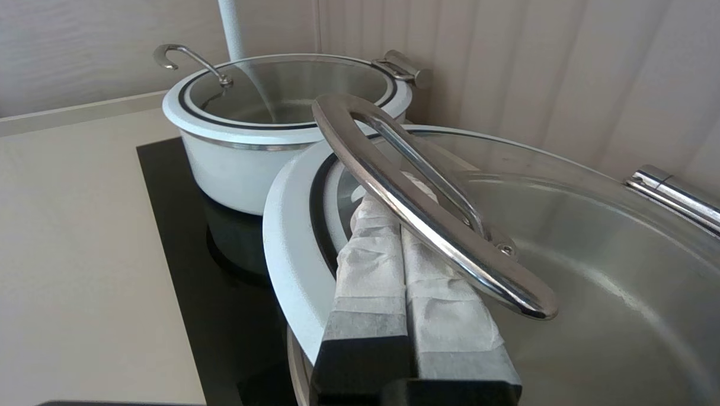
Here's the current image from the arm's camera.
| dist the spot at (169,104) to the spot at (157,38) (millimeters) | 408 |
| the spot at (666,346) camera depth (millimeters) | 301 |
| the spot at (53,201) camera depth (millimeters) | 546 |
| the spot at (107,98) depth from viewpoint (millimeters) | 801 |
